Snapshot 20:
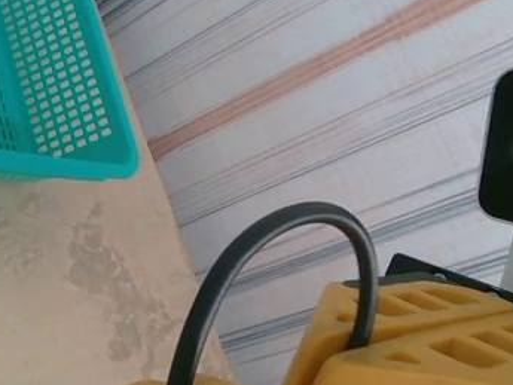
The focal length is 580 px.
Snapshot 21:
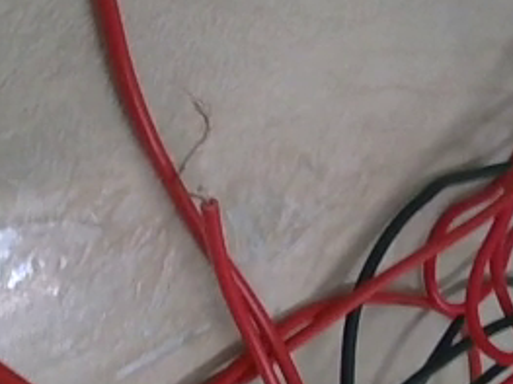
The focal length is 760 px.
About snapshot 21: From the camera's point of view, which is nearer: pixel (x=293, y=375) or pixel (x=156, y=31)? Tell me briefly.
Pretty sure it's pixel (x=156, y=31).
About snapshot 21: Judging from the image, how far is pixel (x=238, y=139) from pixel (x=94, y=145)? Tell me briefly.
~3.4 centimetres
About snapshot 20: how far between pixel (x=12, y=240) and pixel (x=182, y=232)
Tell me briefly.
The distance is about 37.2 centimetres.
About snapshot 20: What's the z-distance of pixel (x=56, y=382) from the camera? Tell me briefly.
Pixel (x=56, y=382) sits about 47.5 centimetres away.
